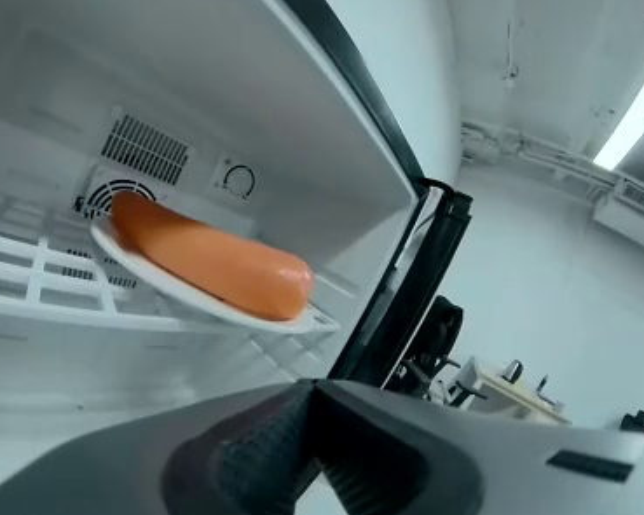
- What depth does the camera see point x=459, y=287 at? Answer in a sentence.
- In camera coordinates, point x=459, y=287 has a depth of 2698mm.
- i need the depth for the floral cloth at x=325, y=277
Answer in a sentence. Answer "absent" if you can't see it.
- absent
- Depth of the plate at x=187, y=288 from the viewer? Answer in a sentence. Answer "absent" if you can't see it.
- The plate at x=187, y=288 sits 154mm from the camera.
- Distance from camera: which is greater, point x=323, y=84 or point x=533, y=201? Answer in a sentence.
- Comparing point x=533, y=201 and point x=323, y=84, the more distant object is point x=533, y=201.
